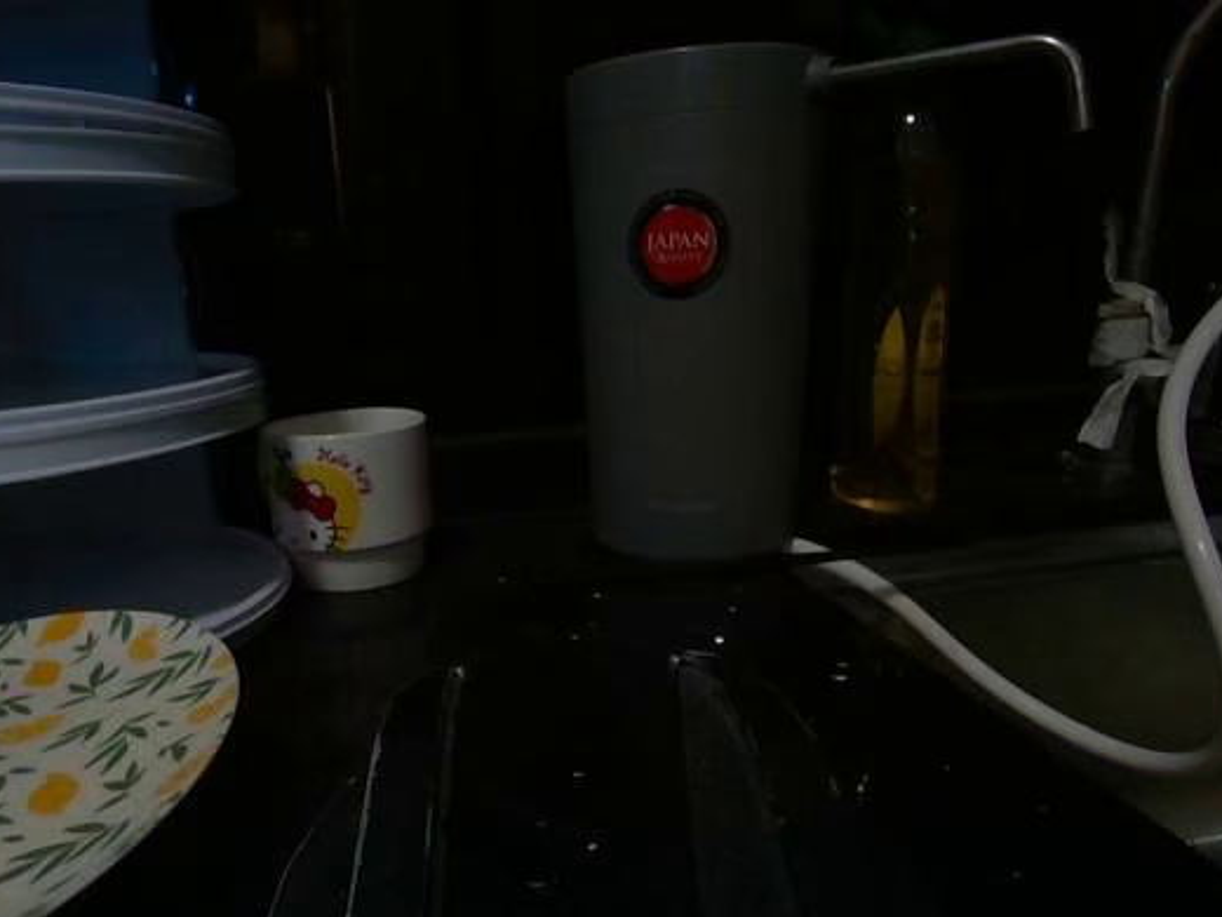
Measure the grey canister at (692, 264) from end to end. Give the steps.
True size ~ 23.5 cm
Edge pixels: (692, 48), (692, 558)
Size in the image = 558 - 48 = 510 px
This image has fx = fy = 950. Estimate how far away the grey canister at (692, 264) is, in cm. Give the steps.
Distance = focal length * true size / size in the image = 950 * 23.5 / 510 = 43.8 cm
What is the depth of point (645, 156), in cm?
42.7
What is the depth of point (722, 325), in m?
0.44
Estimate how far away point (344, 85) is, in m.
0.52
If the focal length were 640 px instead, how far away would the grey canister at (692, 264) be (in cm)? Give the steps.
Distance = focal length * true size / size in the image = 640 * 23.5 / 510 = 29.5 cm
